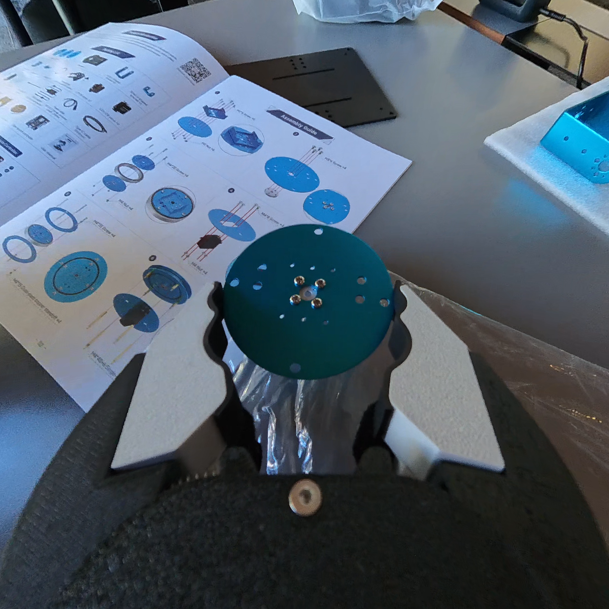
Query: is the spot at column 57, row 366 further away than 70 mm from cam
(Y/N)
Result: Y
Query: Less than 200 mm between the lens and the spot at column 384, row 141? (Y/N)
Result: N
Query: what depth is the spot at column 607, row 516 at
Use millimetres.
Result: ~123 mm
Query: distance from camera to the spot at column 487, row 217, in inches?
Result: ~8.0 in
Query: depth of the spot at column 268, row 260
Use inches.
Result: ~5.3 in
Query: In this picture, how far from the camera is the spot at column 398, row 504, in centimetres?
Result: ~4.7 cm
